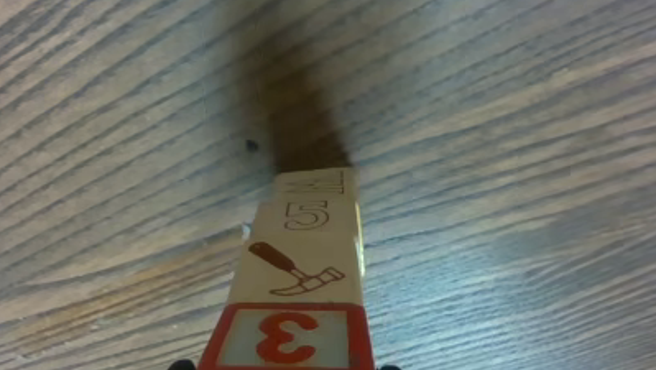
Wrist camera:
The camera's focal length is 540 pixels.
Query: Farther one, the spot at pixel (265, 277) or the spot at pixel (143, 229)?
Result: the spot at pixel (143, 229)
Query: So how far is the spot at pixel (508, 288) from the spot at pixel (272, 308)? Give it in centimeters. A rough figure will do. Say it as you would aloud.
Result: fifteen centimetres
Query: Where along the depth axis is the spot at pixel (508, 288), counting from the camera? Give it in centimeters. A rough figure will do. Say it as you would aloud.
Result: twenty-two centimetres
